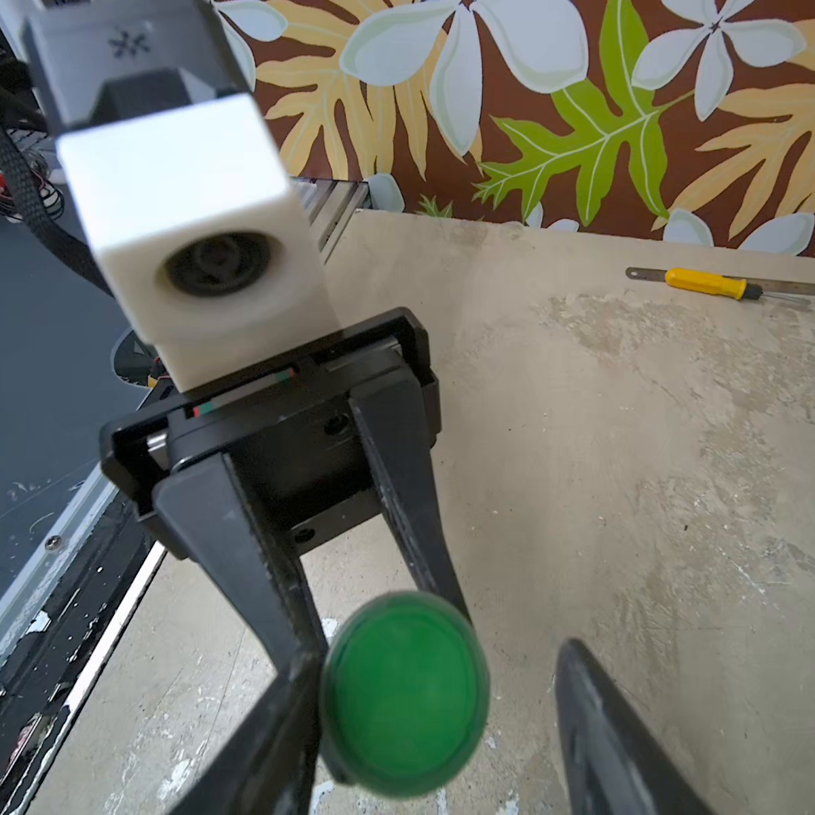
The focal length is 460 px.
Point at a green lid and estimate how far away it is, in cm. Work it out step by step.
Pixel: (405, 677)
Edge pixels: (320, 694), (488, 694)
Apparent size = 488 − 320 = 168 px
Real size ≈ 3.2 cm
Distance = focal length × real size / apparent size = 460 × 3.2 / 168 = 8.8 cm
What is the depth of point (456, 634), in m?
0.091
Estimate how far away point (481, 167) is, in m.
0.560
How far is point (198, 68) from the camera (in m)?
0.074
